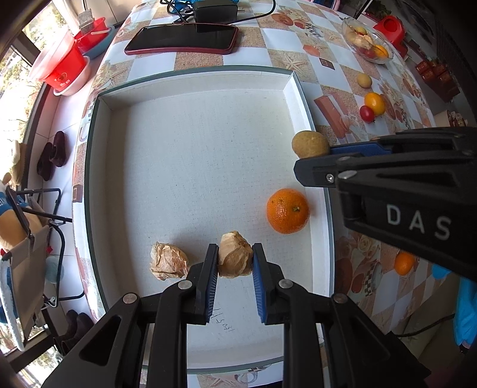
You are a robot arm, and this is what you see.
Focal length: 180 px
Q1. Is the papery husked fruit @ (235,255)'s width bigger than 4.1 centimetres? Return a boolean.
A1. False

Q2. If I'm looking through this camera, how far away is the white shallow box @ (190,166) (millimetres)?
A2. 157 millimetres

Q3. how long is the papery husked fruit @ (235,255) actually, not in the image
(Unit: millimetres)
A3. 28 millimetres

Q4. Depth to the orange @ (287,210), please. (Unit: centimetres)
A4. 13 centimetres

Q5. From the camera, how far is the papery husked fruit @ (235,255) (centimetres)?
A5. 10 centimetres

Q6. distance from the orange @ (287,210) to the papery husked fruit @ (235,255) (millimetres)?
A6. 57 millimetres

